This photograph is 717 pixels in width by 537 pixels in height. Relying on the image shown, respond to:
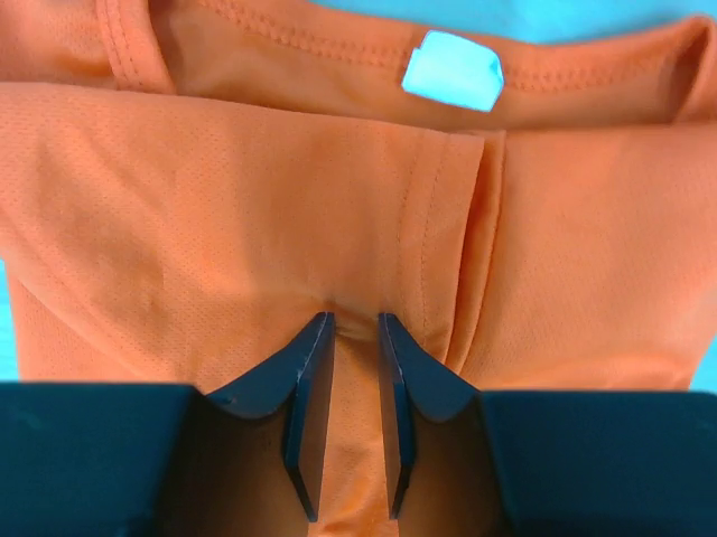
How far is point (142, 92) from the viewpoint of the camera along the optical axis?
0.413ft

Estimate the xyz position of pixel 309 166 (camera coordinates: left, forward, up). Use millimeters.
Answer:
(15, 127, 29)

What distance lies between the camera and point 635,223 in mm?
127

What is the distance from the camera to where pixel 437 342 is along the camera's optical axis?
13.3 cm

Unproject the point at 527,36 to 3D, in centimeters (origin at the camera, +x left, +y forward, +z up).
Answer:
(-4.8, 12.6, 6.7)

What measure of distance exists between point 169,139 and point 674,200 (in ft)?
0.473

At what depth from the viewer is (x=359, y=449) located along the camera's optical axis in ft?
0.490

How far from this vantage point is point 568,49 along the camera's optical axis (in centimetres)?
12.5

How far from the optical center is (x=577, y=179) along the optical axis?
12.7 cm

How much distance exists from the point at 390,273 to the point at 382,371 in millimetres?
29

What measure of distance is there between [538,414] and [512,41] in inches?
4.88

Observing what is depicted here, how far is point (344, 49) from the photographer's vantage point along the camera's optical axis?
0.126 m

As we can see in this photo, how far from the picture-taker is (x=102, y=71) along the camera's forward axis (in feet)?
0.416

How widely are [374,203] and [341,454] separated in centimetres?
8.6
